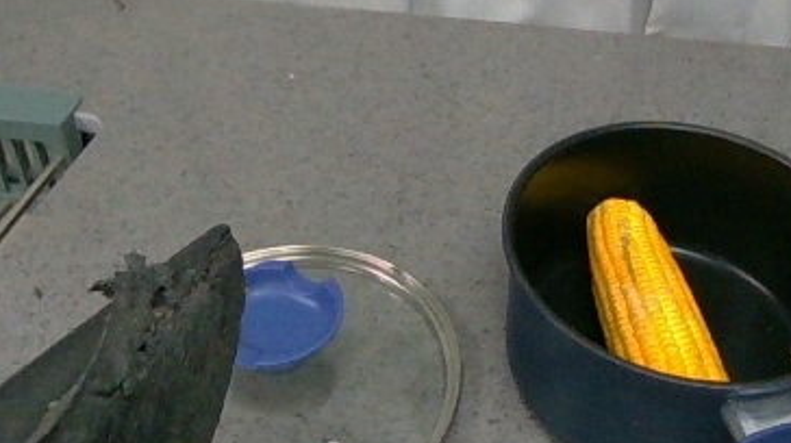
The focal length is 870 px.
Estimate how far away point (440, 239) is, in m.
0.504
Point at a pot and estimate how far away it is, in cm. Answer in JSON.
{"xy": [776, 259], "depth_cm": 45.6}
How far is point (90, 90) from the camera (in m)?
0.617
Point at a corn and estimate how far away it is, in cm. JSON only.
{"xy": [646, 309], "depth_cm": 38.3}
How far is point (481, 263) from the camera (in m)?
0.488
